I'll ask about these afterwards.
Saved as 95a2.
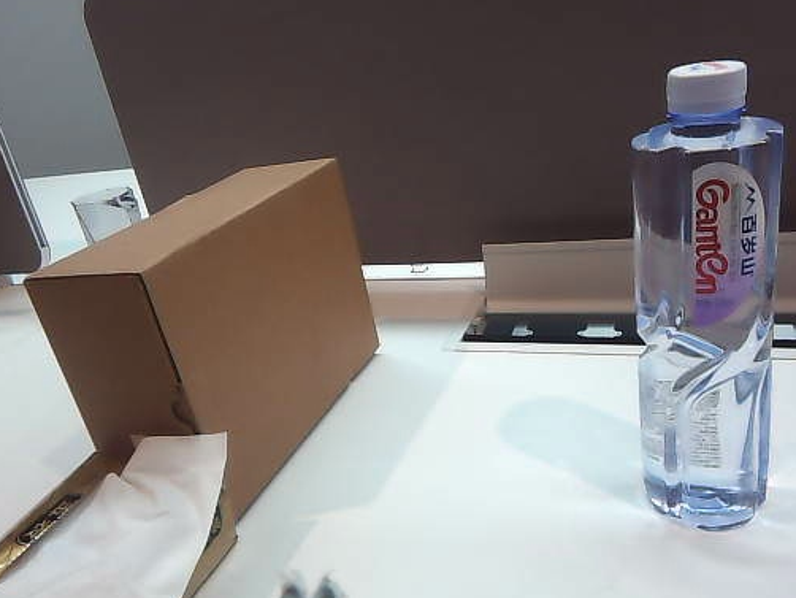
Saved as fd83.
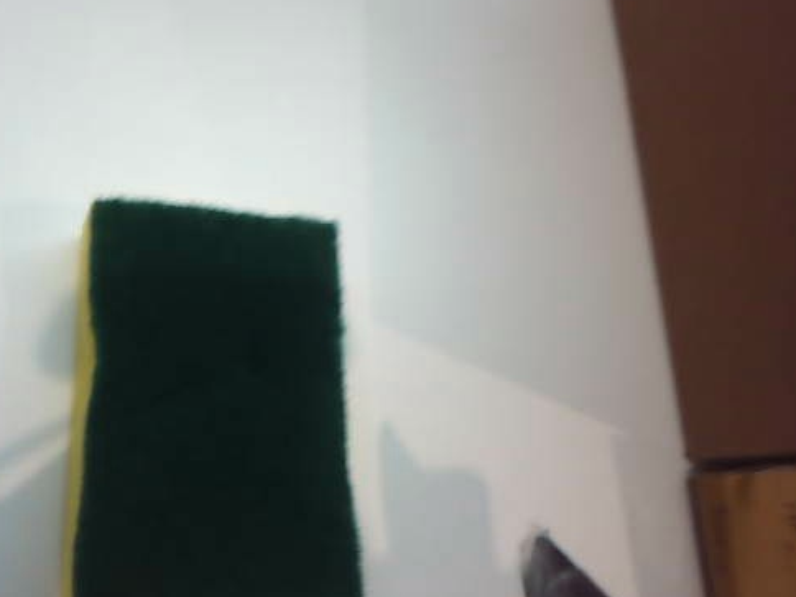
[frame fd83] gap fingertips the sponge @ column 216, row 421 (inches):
3.6
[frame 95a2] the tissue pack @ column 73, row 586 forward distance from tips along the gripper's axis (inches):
6.4
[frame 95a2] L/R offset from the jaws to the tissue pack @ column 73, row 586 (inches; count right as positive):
-5.6
